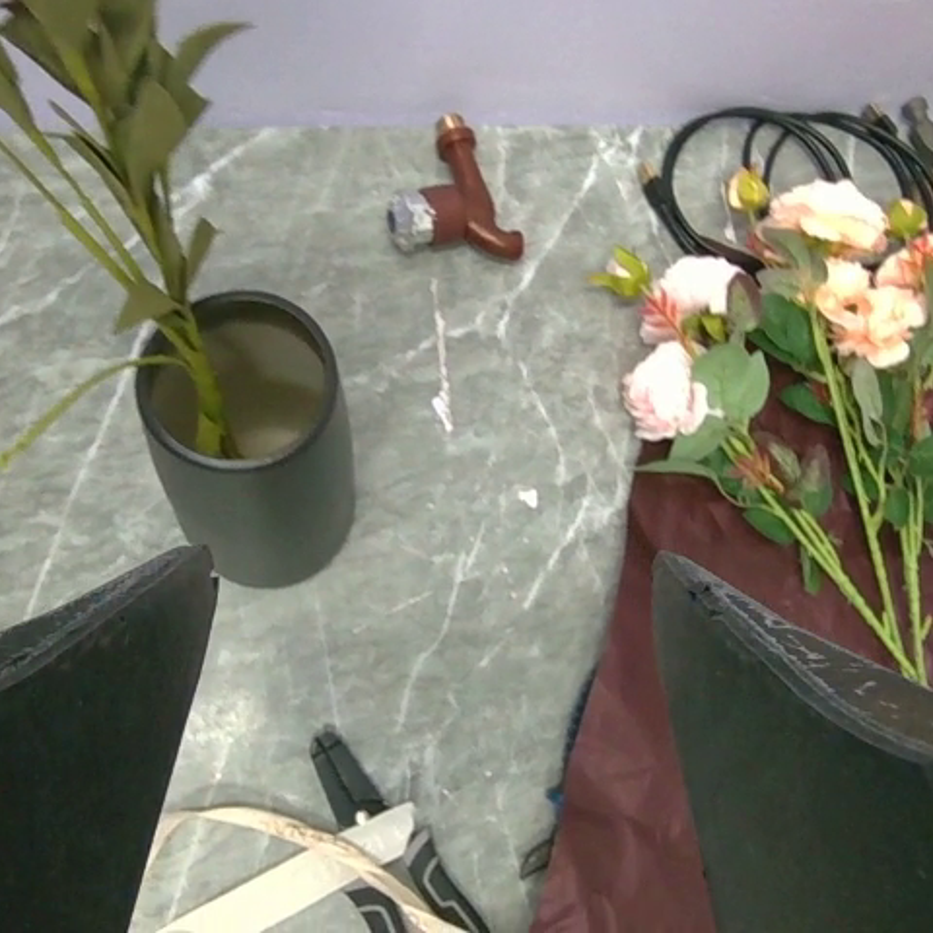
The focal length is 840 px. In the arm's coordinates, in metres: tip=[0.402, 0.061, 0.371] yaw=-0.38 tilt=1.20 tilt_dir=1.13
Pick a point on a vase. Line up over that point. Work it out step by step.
Vase: at (263, 506)
Where the gripper would land: (357, 683)
Gap right in the picture ≈ -0.045 m
Gap up in the picture ≈ 0.057 m
Picture right, in the arm's axes = (cos(yaw), sin(yaw)) = (cos(-0.38), sin(-0.38)) = (0.929, -0.371)
Picture up, in the arm's axes = (-sin(yaw), cos(yaw)) = (0.371, 0.929)
Move = gap right × picture right + gap up × picture up = -0.045 × (0.929, -0.371) + 0.057 × (0.371, 0.929) = (-0.021, 0.070) m
Goal = tip + move = (0.402, 0.061) + (-0.021, 0.070) = (0.381, 0.131) m
Distance to move = √((-0.021)² + 0.070²) = 0.073 m
Lined up before moving (within 0.02 m)? 0.073 ≥ 0.02, so no
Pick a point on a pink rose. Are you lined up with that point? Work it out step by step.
Pink rose: at (663, 397)
Where the gripper would land: (357, 683)
Gap right in the picture ≈ 0.175 m
Gap up in the picture ≈ 0.168 m
Picture right, in the arm's axes = (cos(yaw), sin(yaw)) = (cos(-0.38), sin(-0.38)) = (0.929, -0.371)
Picture up, in the arm's axes = (-sin(yaw), cos(yaw)) = (0.371, 0.929)
Move = gap right × picture right + gap up × picture up = 0.175 × (0.929, -0.371) + 0.168 × (0.371, 0.929) = (0.225, 0.091) m
Goal = tip + move = (0.402, 0.061) + (0.225, 0.091) = (0.627, 0.152) m
Distance to move = √(0.225² + 0.091²) = 0.243 m
Lined up (within 0.02 m)? 0.243 ≥ 0.02, so no
